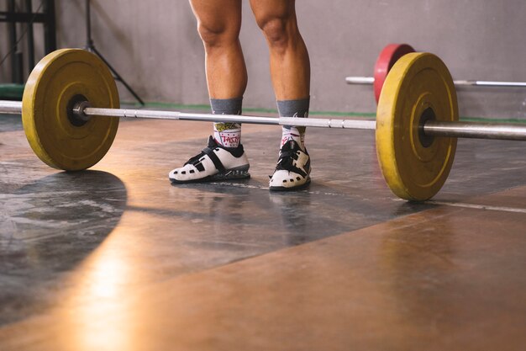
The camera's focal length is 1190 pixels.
How long is the yellow weight plate at 405,122 physically?
Options: 0.21 meters | 0.43 meters
0.43 meters
how long is the shoe sole at 217,177
Options: 0.55 meters | 0.27 meters
0.27 meters
will need to grip the grey sock at 227,129, how wide is it
Options: 0.01 meters | 0.02 meters | 0.05 meters | 0.09 meters
0.09 meters
How long does the black and white shoe at 213,165 measure from end to end?
Options: 0.27 meters | 0.48 meters
0.27 meters
Is the yellow weight plate at 405,122 or is the shoe sole at 217,177 the farther one from the camera?
Options: the shoe sole | the yellow weight plate
the shoe sole
Looking at this photo, what's the depth of the black and white shoe at 213,165?
Options: 12.26 meters | 8.45 meters | 4.02 meters | 5.83 meters
4.02 meters
